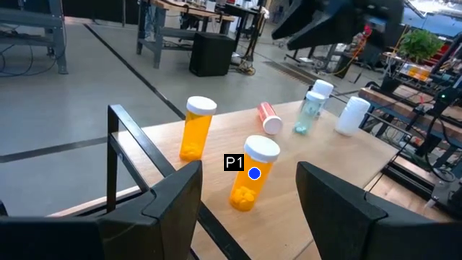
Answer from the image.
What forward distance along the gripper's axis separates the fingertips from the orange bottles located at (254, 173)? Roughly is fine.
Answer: 0.06 m
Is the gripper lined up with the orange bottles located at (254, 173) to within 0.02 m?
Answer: No
